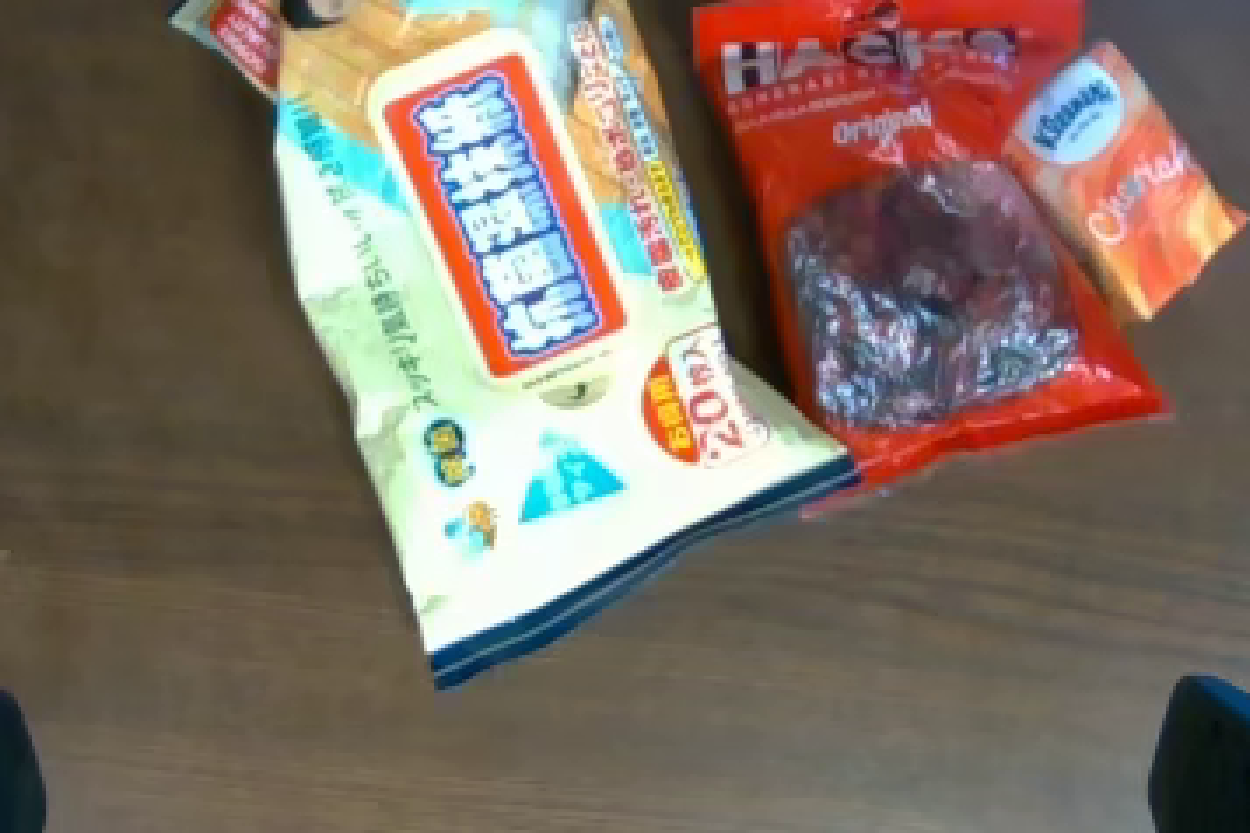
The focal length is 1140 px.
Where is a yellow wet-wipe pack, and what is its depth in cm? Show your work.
Pixel: (575, 435)
Edge pixels: (317, 331), (680, 181)
Span in the image = √((680 − 317)² + (331 − 181)²) = 393 px
True span ≈ 11.2 cm
Depth = focal length × true span / span in the image = 1140 × 11.2 / 393 = 32.5 cm
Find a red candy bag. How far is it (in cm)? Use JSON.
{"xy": [957, 344], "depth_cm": 32.6}
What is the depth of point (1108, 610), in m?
0.369
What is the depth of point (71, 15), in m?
0.350
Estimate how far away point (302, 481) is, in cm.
34.7
